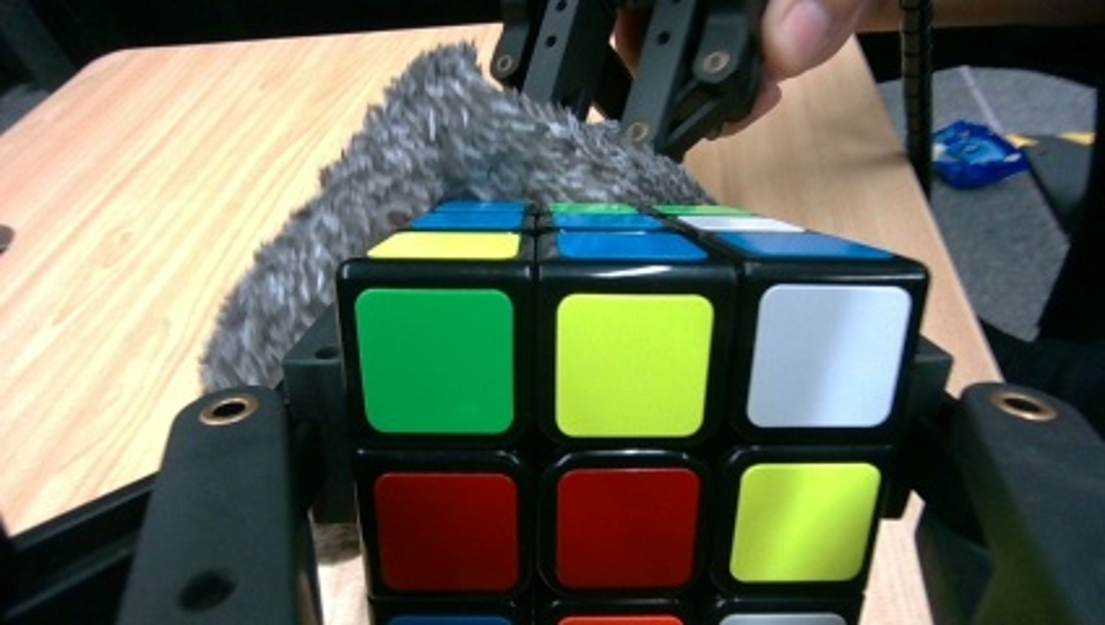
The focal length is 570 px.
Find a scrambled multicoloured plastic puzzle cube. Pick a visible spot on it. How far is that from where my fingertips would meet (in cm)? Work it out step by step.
Where the fingertips would meet: pixel (603, 322), depth ≈ 11.2 cm
Scrambled multicoloured plastic puzzle cube: pixel (626, 365), depth ≈ 6.5 cm
Forward = object depth − fingertip depth = 6.5 − 11.2 = -4.7 cm
Right of the fingertips ≈ -0.1 cm
Down from the fingertips ≈ 0.4 cm
Distance = √(forward² + right² + down²) = √((-4.7)² + (-0.1)² + 0.4²) = 4.7 cm
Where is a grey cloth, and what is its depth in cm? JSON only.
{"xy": [457, 139], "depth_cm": 11.5}
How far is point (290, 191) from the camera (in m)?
0.327
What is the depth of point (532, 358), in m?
0.064
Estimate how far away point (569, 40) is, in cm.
15.0
